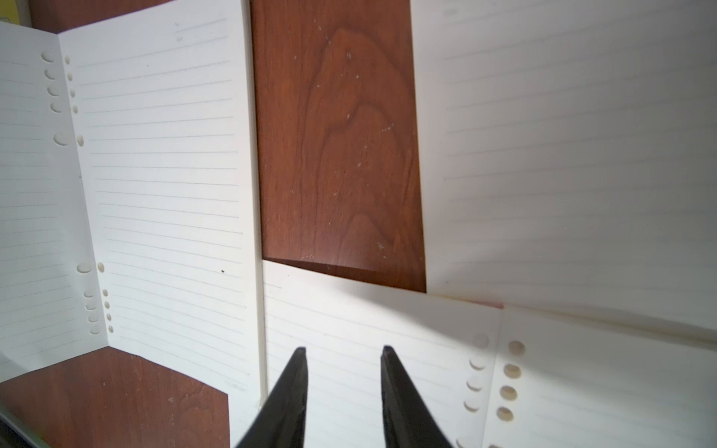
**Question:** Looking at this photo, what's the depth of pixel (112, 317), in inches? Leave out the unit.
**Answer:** 7.9

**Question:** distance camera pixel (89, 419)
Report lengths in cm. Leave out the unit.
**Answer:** 24.8

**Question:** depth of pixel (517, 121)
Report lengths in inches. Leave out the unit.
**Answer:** 3.5

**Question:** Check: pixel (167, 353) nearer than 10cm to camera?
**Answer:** nope

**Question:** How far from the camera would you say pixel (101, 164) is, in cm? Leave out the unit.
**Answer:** 17.2

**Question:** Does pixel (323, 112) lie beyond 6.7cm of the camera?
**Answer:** yep

